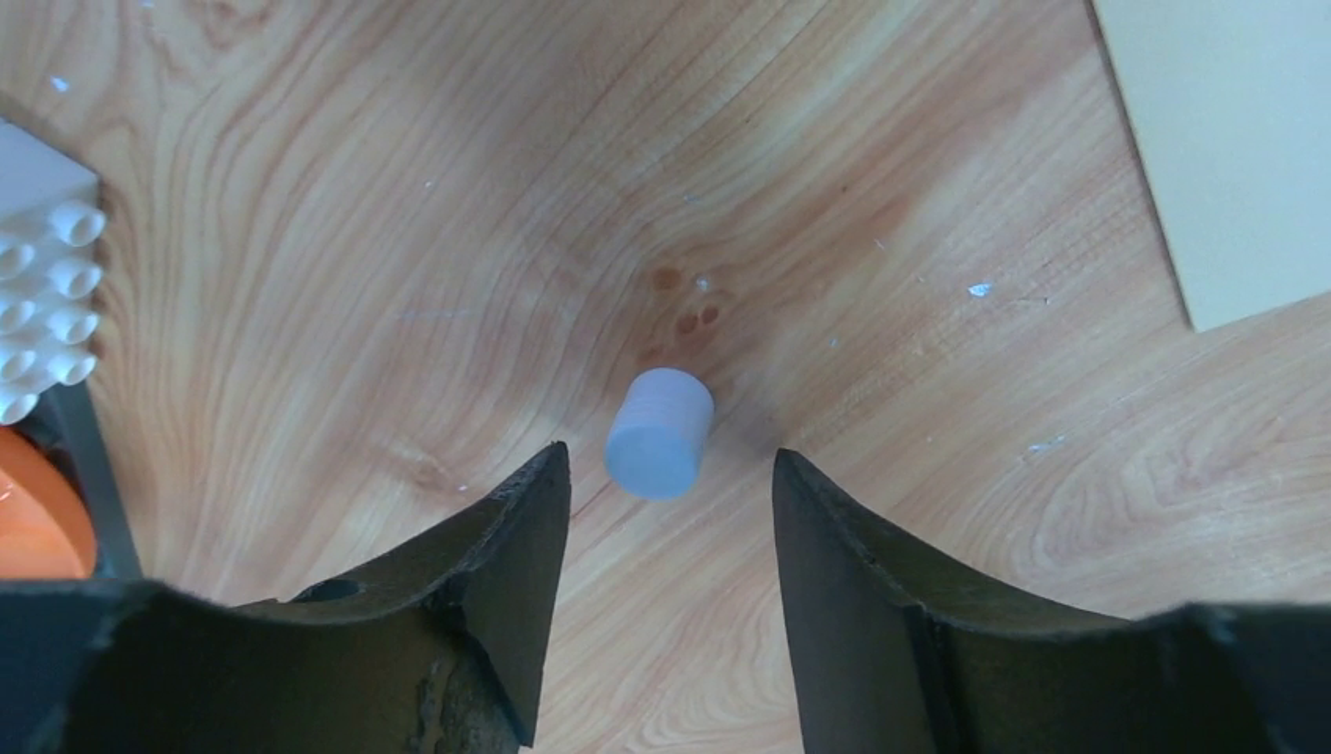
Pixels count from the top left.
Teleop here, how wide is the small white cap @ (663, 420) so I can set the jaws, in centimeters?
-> 1.8 cm
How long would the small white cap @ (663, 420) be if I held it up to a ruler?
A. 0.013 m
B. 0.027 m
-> B
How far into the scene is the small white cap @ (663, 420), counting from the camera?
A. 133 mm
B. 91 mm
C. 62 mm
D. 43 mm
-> A
